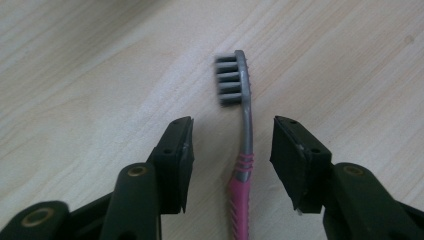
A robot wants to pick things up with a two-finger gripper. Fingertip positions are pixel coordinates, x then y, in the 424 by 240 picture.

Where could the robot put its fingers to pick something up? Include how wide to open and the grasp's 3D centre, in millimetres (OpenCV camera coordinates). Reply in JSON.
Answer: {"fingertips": [[197, 101], [266, 92]], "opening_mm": 40, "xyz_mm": [12, -13, 124]}

